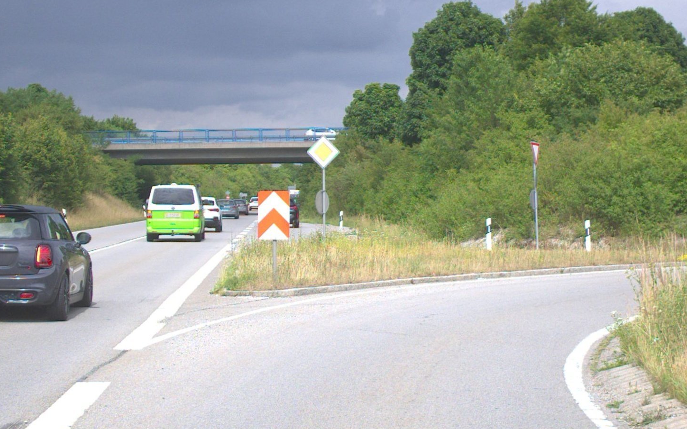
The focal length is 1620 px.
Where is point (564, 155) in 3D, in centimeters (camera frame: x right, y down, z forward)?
(704, -186, 5174)

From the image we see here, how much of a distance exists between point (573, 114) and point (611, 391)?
156ft

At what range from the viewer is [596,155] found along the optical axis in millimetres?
50943

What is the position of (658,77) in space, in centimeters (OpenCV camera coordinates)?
(1149, -495, 5941)

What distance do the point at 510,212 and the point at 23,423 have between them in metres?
44.9

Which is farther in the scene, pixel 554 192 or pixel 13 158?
pixel 13 158

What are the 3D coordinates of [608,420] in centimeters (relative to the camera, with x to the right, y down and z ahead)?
(183, 141, 1121)

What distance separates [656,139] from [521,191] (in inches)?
200

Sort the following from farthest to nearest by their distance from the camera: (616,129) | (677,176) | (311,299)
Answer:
(616,129), (677,176), (311,299)

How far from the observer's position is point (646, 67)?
60387mm

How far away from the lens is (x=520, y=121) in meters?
64.0

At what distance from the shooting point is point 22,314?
20374 millimetres

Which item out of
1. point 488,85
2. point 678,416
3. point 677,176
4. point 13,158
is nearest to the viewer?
point 678,416

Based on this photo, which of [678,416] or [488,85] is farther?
[488,85]

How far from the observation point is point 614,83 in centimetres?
5971

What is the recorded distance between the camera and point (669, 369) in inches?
480

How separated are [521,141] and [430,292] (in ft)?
112

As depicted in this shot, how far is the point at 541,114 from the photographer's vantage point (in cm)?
6032

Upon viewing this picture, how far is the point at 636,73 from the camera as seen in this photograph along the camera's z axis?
5956 cm

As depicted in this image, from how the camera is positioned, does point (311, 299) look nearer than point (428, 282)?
Yes

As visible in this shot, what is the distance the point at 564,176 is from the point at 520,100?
43.1ft

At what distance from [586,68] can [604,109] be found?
8.26m

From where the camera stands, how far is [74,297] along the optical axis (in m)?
19.2
